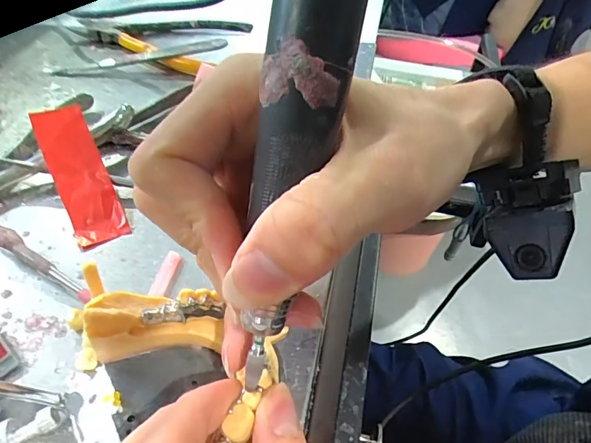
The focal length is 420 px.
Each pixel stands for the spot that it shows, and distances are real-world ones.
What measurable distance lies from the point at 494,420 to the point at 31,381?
38.8 centimetres

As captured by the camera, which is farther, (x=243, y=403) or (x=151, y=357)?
(x=151, y=357)

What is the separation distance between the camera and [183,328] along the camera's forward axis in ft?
0.52

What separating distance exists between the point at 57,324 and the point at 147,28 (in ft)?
0.95

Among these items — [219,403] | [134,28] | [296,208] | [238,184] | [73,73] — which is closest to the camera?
[296,208]

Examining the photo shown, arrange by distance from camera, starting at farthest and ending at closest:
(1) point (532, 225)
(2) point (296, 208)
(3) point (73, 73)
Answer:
(3) point (73, 73)
(1) point (532, 225)
(2) point (296, 208)

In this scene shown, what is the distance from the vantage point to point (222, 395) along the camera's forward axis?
0.13 metres

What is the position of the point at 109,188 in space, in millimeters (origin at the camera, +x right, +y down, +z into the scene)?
(-101, -18, 226)

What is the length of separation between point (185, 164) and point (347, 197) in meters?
0.05

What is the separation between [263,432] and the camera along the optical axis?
4.97 inches

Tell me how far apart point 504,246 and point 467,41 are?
4.000 feet

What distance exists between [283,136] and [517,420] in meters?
0.41

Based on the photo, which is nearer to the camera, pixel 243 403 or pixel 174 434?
pixel 174 434

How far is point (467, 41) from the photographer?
119.1cm

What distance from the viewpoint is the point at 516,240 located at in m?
0.17

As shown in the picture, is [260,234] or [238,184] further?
[238,184]

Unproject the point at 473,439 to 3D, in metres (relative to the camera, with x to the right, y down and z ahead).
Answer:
(0.165, 0.202, 0.388)

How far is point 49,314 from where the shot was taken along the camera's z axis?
0.18 m

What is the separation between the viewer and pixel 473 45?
4.035 feet

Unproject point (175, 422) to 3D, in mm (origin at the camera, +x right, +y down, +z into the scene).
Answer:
(-32, 54, 112)

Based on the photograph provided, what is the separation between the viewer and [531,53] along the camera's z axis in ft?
3.10

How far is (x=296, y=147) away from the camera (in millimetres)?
107

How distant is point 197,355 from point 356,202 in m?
0.10
